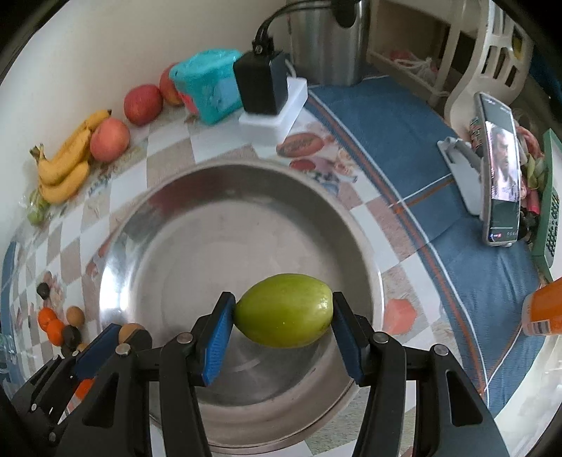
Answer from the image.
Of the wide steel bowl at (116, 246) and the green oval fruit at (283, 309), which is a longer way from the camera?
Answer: wide steel bowl
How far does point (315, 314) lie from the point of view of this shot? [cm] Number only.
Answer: 9.3
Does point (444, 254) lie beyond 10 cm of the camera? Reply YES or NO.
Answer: YES
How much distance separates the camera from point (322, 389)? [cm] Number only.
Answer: 12.1
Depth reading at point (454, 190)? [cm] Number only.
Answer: 18.2
